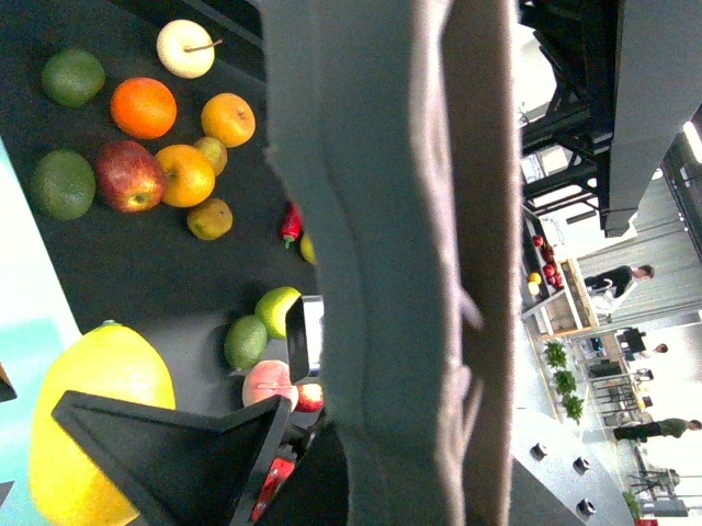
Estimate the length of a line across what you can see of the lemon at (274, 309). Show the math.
Real size ≈ 6.5 cm
Edge pixels: (267, 330), (282, 287)
Apparent size = √((282 − 267)² + (330 − 287)²) = 46 px
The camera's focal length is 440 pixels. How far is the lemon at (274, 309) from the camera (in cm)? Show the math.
Depth = focal length × real size ÷ apparent size = 440 × 6.5 ÷ 46 = 62.2 cm
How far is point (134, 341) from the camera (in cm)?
18.8
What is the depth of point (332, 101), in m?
0.052
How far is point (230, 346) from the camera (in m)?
0.583
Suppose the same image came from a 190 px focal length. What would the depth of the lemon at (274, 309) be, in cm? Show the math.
Depth = focal length × real size ÷ apparent size = 190 × 6.5 ÷ 46 = 26.8 cm
